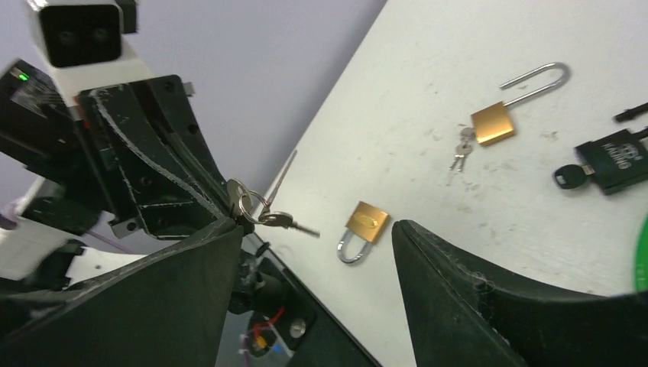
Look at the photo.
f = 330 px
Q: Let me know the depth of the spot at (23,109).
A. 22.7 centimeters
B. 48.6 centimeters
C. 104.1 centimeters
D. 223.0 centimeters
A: A
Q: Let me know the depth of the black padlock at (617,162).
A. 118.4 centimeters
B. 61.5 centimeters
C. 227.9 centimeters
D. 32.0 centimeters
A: D
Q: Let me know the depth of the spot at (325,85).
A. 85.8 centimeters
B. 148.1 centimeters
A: A
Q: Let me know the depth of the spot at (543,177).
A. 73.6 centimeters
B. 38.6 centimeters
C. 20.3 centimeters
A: B
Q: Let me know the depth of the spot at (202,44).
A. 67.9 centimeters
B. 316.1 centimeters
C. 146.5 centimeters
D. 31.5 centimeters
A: A
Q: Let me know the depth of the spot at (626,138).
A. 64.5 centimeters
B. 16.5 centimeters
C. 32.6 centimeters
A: C
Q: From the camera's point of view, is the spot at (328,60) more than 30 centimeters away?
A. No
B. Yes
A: B
